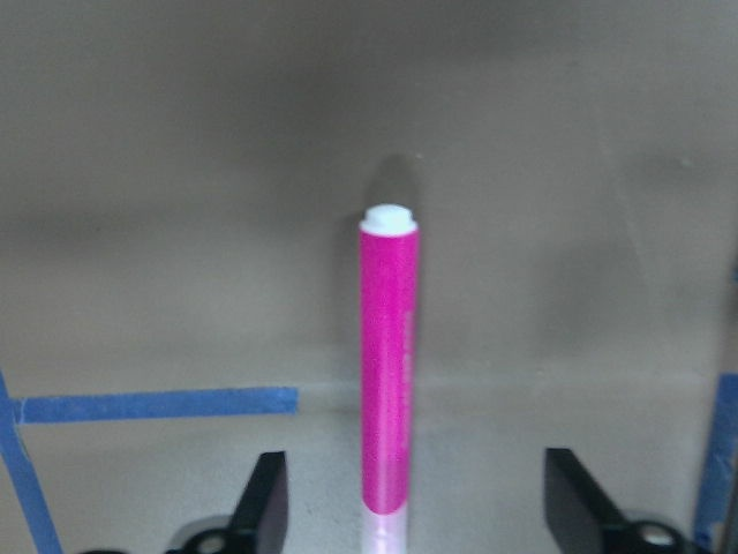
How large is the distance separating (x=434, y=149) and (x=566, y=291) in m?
0.058

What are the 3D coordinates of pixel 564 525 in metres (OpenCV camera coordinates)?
(0.044, 0.057, 0.123)

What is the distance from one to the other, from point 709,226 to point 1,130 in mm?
205

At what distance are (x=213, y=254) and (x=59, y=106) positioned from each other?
0.059 metres

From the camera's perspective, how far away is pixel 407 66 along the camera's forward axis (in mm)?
142

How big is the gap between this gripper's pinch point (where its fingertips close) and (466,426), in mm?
27

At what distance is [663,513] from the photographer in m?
0.186

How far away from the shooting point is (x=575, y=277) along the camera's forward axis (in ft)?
0.522

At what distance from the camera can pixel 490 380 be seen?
0.564 ft

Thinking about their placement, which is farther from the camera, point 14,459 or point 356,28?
point 14,459

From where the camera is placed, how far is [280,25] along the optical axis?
0.140 metres

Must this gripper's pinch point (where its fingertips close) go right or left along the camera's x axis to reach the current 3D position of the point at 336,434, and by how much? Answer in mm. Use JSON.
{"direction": "left", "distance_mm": 25}

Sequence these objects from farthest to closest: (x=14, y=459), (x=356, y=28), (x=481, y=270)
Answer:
(x=14, y=459) > (x=481, y=270) > (x=356, y=28)

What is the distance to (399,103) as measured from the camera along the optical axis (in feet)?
0.476

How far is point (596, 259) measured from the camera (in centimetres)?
15.7

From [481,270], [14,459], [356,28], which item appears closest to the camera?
[356,28]

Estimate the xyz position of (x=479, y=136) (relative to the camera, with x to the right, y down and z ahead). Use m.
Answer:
(0.029, -0.039, 0.147)

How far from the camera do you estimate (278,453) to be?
0.171m

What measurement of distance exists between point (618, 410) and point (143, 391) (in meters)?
0.157

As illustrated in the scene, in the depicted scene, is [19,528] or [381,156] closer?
[381,156]

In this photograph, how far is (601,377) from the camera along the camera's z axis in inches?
6.68

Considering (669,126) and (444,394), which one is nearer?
(669,126)

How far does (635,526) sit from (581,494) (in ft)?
0.051

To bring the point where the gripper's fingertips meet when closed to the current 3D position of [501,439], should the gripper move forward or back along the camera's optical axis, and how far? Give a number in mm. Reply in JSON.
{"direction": "forward", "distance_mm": 19}

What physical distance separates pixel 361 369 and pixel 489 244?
0.055 metres

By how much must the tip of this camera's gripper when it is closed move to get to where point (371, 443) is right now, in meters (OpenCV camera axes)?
(-0.013, -0.005, 0.011)

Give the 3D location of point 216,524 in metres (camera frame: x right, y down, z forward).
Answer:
(-0.058, 0.091, 0.198)
